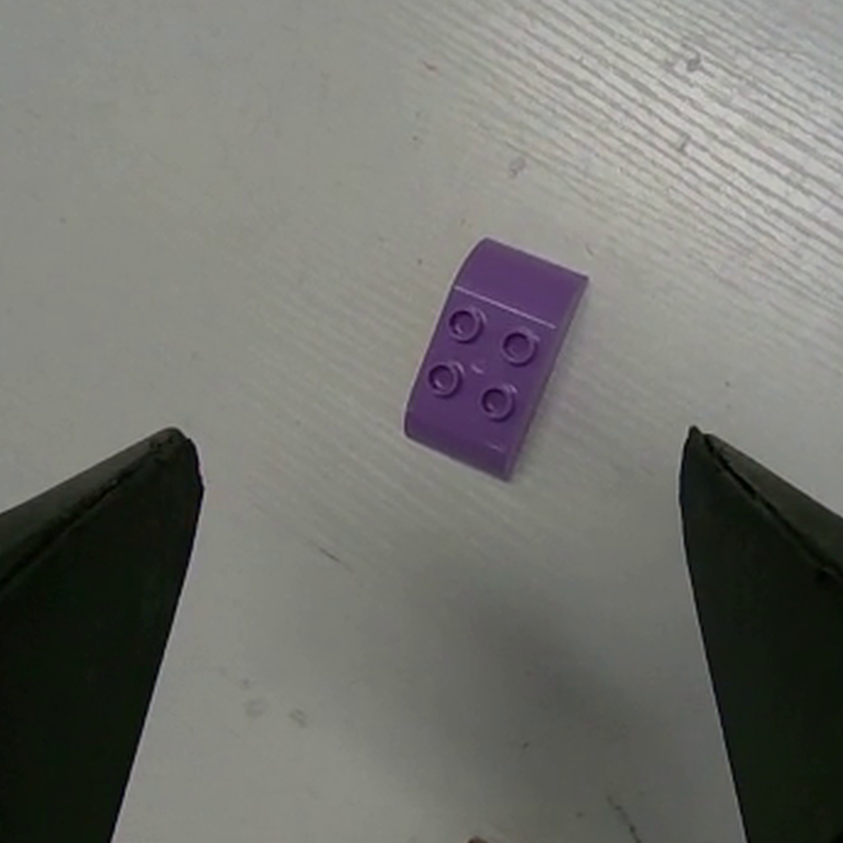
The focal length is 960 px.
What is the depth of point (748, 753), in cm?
11.3
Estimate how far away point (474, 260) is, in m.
0.266
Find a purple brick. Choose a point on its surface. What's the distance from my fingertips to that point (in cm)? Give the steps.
Where the fingertips would meet: at (437, 454), depth: about 14.9 cm
Purple brick: at (513, 302), depth: about 25.9 cm
Forward = object depth - fingertip depth = 25.9 - 14.9 = 11.0 cm
Right of the fingertips: about 1.6 cm
Down from the fingertips: about -2.9 cm
Total distance = sqrt(forward^2 + right^2 + down^2) = sqrt(11.0^2 + 1.6^2 + (-2.9)^2) = 11.5 cm
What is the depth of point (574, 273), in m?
0.271
